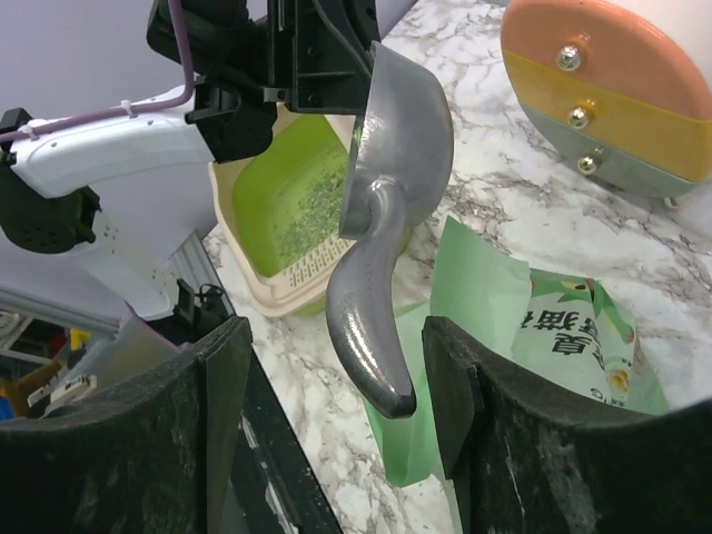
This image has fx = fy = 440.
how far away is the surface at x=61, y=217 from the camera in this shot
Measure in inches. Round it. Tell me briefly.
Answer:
Roughly 18 inches from the viewpoint.
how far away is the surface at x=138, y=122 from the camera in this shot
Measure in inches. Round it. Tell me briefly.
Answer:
Roughly 16 inches from the viewpoint.
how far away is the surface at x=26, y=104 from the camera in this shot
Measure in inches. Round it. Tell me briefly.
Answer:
Roughly 27 inches from the viewpoint.
